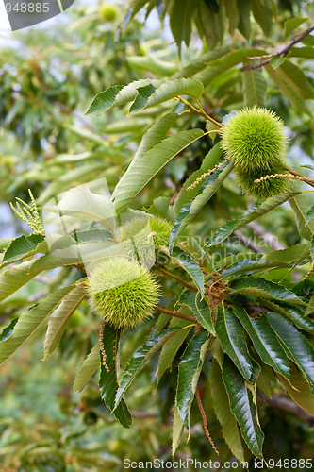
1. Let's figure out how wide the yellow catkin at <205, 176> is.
0.4 cm
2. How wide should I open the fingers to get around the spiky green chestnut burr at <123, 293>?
6.5 cm
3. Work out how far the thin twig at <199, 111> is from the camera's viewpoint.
60.3 cm
